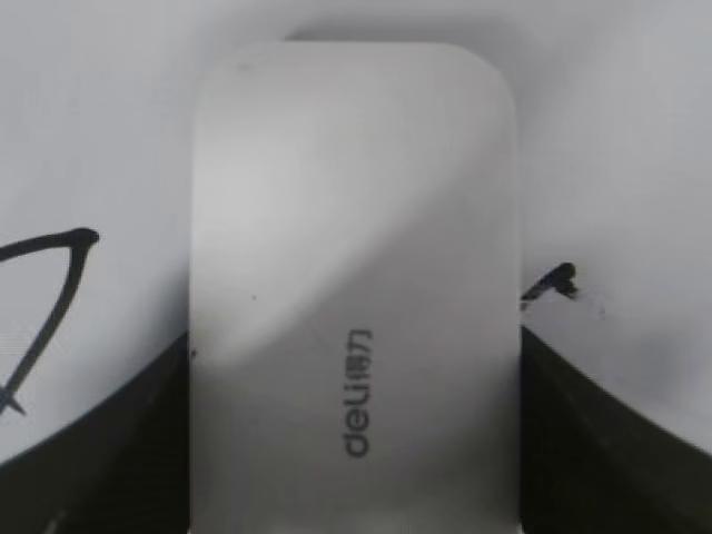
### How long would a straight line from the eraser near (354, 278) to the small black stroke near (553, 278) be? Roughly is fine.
roughly 0.06 metres

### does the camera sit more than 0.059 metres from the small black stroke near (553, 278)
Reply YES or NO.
YES

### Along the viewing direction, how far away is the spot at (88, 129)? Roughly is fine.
roughly 0.13 metres

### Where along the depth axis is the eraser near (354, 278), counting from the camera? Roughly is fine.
roughly 0.10 metres

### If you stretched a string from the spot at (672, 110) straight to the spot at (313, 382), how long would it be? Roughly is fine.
roughly 0.11 metres

